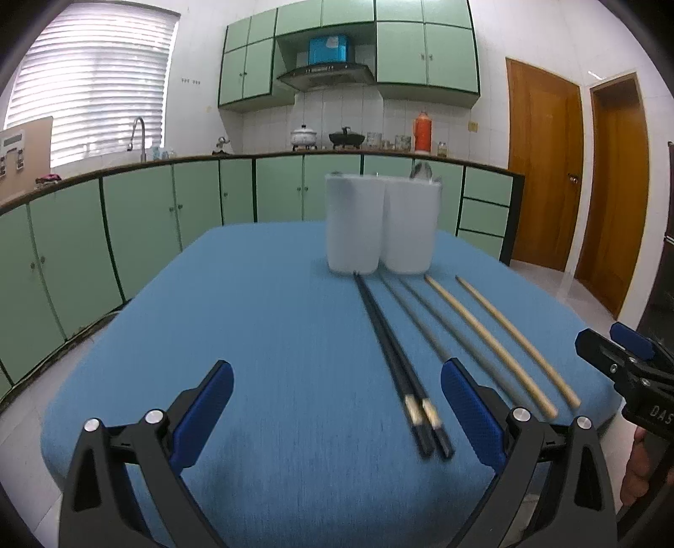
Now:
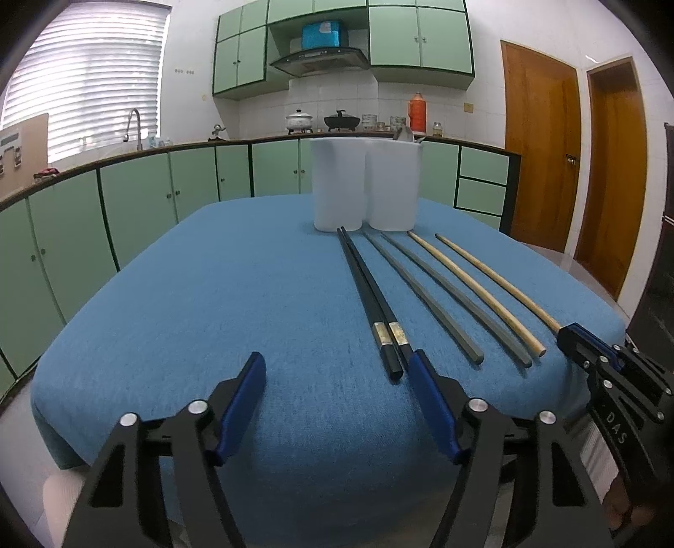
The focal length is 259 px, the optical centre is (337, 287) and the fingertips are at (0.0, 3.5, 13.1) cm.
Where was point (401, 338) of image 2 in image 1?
[435, 420]
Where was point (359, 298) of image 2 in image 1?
[383, 364]
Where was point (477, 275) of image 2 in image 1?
[495, 329]
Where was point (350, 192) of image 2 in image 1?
[366, 233]
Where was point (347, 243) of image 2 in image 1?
[368, 295]
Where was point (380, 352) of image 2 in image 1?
[412, 430]
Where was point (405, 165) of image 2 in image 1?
[424, 206]
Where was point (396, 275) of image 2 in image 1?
[418, 333]
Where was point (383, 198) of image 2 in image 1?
[401, 240]
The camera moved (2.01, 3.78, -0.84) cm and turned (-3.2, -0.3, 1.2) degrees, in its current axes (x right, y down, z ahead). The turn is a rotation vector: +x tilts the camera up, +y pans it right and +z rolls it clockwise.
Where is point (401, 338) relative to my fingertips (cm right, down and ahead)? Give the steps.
Same point in image 1: (435, 420)
Lens distortion: too large to triangulate
Depth by eye: about 14.4 cm
Right of the camera: about 3.7 cm
Down from the camera: about 2.9 cm
From the fingertips = (right, down, depth) - fingertips = (3.7, 2.9, 14.4) - (0.0, 3.5, 13.1) = (3.7, -0.6, 1.3) cm
If I closed now, would that point be between the fingertips? maybe
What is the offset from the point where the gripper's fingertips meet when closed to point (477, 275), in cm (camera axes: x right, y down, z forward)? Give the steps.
Same point in image 1: (495, 329)
Lens distortion: too large to triangulate
Depth by eye: about 22.9 cm
Right of the camera: about 13.9 cm
Down from the camera: about -1.2 cm
From the fingertips = (right, down, depth) - fingertips = (13.9, -1.2, 22.9) - (0.0, 3.5, 13.1) = (13.9, -4.7, 9.8) cm
If I closed now, would that point be between the fingertips? no
